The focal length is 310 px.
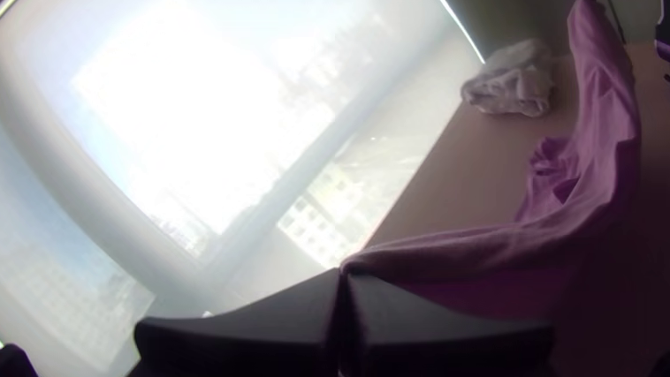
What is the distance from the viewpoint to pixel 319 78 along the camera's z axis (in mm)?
821

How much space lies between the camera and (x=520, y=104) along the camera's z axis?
57.5cm

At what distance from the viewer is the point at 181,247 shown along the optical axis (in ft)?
2.243

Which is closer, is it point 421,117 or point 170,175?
point 170,175

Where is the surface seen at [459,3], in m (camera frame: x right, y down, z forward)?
(0.532, -0.812, 1.068)

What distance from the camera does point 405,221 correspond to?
65.4 cm

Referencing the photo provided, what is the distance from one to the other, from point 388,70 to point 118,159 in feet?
2.702

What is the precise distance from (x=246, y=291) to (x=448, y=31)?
1.175 m

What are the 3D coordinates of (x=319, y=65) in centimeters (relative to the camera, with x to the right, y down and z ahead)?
(-4.5, -35.0, 81.9)

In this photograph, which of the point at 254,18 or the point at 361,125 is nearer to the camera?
the point at 254,18

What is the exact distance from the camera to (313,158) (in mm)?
825

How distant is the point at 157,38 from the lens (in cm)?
61.3

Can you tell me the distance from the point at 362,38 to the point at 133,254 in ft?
2.941

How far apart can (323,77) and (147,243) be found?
65.0 cm

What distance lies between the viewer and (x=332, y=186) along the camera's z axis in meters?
0.842

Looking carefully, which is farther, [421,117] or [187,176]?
[421,117]

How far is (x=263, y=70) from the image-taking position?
2.460 feet
